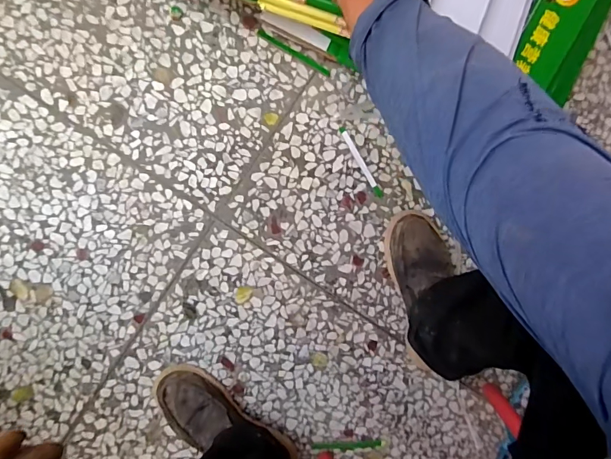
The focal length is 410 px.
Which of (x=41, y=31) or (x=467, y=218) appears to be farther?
(x=41, y=31)

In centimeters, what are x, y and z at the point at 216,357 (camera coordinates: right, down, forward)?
(-14.8, 21.3, 69.4)

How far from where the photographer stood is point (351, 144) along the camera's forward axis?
68.0 cm

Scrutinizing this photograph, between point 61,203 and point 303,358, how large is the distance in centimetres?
46.6

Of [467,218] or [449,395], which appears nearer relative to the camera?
[467,218]

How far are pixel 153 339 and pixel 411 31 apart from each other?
0.590 metres

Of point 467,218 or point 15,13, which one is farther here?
point 15,13

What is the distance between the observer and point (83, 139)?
2.102 ft

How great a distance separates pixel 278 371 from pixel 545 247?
0.573 metres

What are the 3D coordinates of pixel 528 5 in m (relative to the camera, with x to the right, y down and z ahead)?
(0.327, -0.328, 0.600)

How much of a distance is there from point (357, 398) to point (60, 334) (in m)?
0.502

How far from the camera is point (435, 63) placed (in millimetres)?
319

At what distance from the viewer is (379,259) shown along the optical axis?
70.5 cm

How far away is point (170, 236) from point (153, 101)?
21.6 cm

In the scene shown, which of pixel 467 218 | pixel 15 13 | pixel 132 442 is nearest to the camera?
pixel 467 218

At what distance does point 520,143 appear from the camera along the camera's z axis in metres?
0.246

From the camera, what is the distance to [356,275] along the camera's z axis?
704 mm

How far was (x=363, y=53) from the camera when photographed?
405mm

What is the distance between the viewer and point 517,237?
0.226m

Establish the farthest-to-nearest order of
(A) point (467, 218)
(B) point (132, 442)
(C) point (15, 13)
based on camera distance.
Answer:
1. (B) point (132, 442)
2. (C) point (15, 13)
3. (A) point (467, 218)

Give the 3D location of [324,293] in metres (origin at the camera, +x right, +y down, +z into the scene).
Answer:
(0.032, 0.108, 0.702)

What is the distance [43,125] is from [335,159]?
46.1 cm

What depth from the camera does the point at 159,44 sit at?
633 mm
